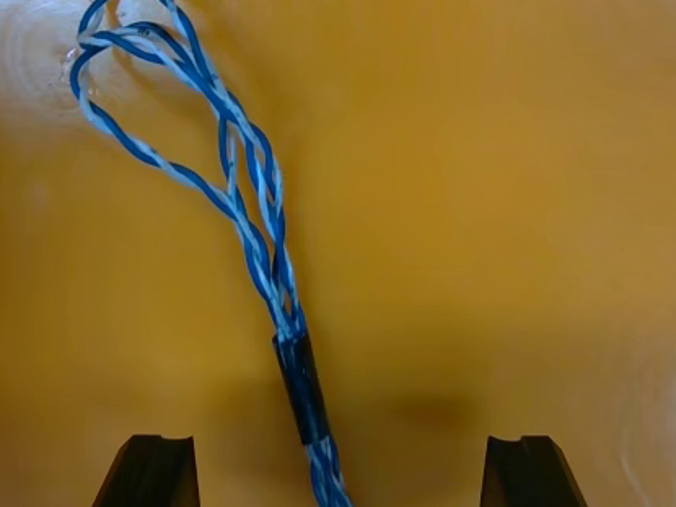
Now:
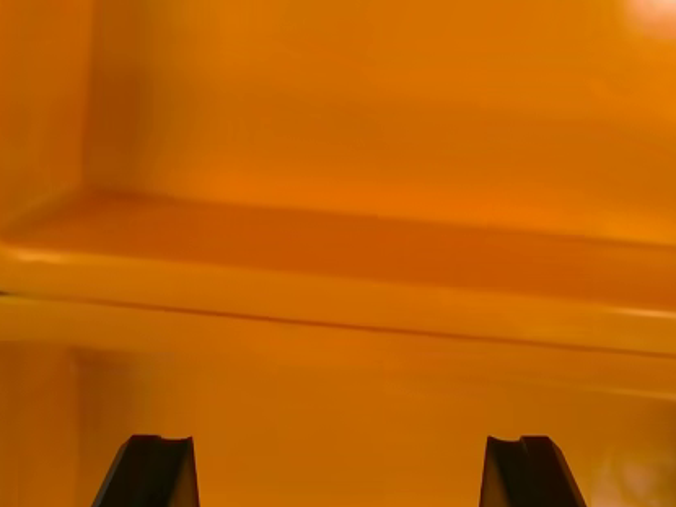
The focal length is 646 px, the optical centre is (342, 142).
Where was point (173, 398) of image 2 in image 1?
out of view
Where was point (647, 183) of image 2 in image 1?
out of view
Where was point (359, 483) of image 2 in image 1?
out of view
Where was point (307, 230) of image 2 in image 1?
out of view
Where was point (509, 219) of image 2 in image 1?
out of view
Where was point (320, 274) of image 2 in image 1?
out of view
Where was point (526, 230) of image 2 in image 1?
out of view
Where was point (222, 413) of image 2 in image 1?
out of view
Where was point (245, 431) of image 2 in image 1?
out of view
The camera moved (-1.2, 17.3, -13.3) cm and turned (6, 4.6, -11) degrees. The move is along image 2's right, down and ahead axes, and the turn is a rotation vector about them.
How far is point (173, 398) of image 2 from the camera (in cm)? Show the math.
Match in image 1: out of view, so can't triangulate
Depth by eye ≈ 27.0 cm
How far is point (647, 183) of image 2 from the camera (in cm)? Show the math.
Match in image 1: out of view, so can't triangulate
Depth by eye ≈ 25.7 cm
